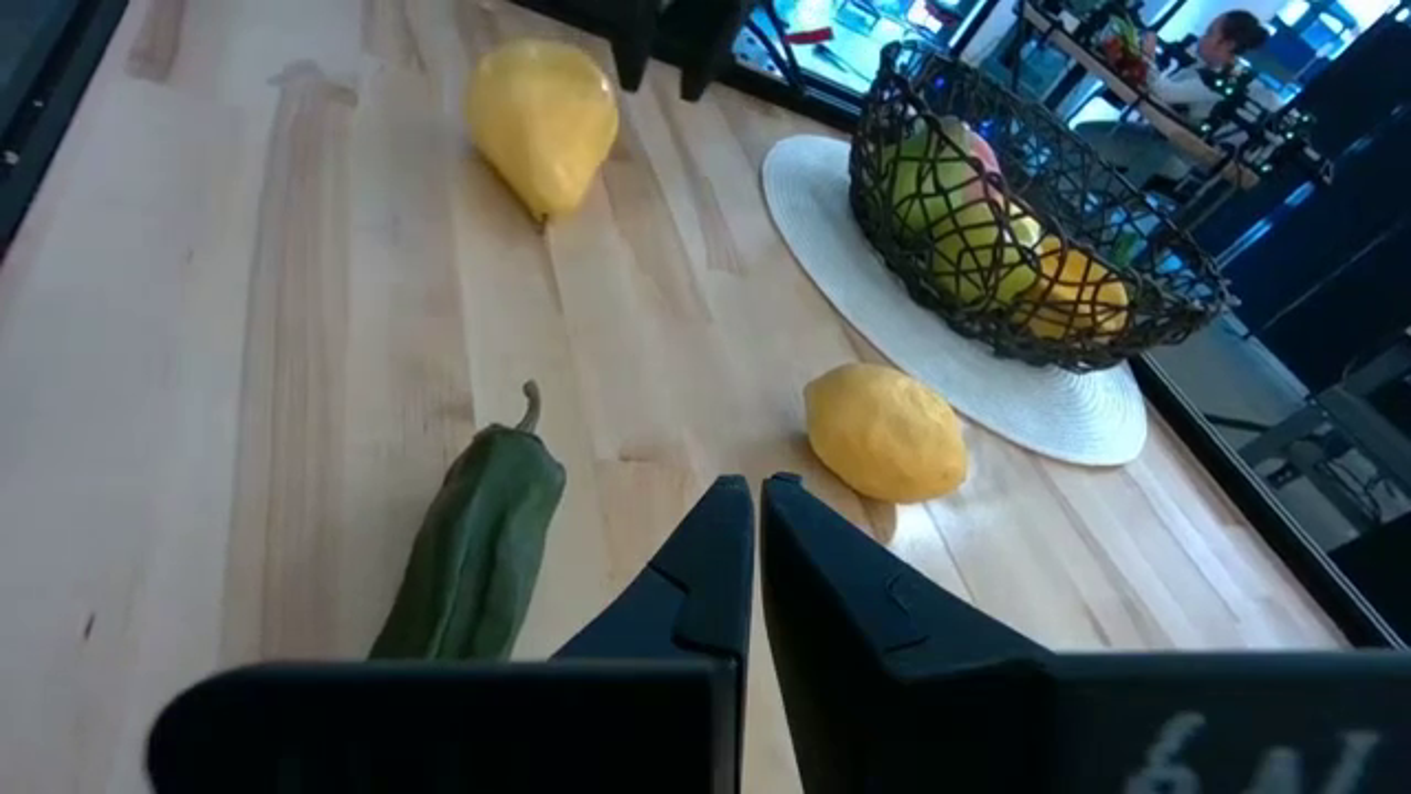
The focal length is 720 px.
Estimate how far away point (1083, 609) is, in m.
0.353
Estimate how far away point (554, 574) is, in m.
0.231
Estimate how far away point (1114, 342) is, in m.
0.469
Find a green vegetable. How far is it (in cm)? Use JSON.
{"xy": [477, 550], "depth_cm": 19.0}
